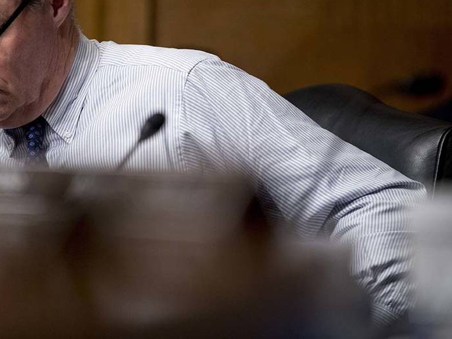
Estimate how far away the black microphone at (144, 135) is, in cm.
311.6
